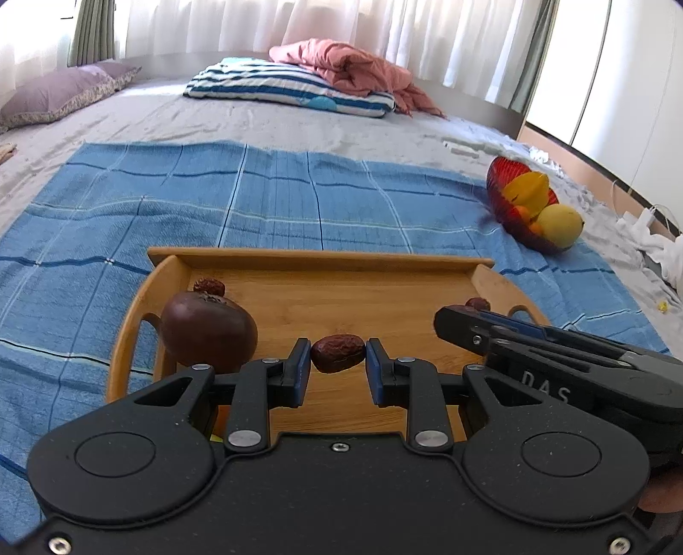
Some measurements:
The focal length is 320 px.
Please tell me whether the wooden tray at x=325, y=261 or the wrinkled red date at x=337, y=353 is farther from the camera.
=> the wooden tray
From where this photo was taken, how far away is the large dark purple fruit at x=209, y=331?
=> 17cm
Quick one: depth of the point at x=401, y=240?
=> 39cm
Tell me the distance from the camera to the point at x=204, y=18.
=> 102cm
